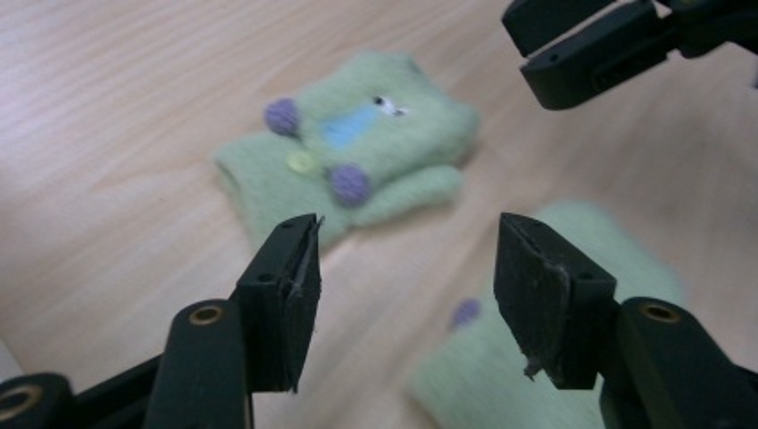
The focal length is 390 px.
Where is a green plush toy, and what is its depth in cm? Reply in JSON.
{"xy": [362, 147], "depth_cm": 15.9}
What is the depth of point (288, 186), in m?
0.152
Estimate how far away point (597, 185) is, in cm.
19.5
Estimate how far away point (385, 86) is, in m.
0.178
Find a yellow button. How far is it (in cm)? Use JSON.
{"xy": [301, 161], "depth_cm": 15.9}
